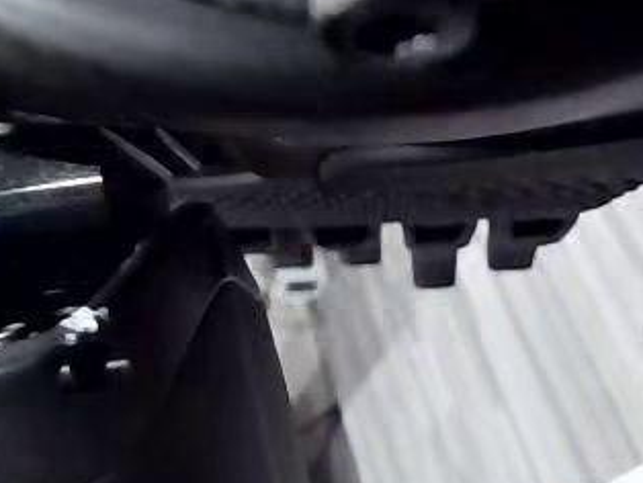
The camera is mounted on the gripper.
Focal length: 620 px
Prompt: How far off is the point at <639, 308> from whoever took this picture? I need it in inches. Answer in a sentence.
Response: Along the camera's viewing axis, the point at <639, 308> is 32.3 in out.

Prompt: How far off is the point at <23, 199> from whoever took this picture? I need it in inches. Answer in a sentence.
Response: Along the camera's viewing axis, the point at <23, 199> is 2.4 in out.

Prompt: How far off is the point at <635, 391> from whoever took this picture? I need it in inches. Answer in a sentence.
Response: Along the camera's viewing axis, the point at <635, 391> is 32.5 in out.

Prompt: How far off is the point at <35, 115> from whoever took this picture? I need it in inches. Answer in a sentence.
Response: Along the camera's viewing axis, the point at <35, 115> is 2.5 in out.

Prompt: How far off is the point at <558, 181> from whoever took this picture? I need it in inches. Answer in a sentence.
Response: Along the camera's viewing axis, the point at <558, 181> is 3.1 in out.

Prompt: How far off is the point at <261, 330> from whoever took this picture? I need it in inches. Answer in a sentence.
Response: Along the camera's viewing axis, the point at <261, 330> is 2.9 in out.

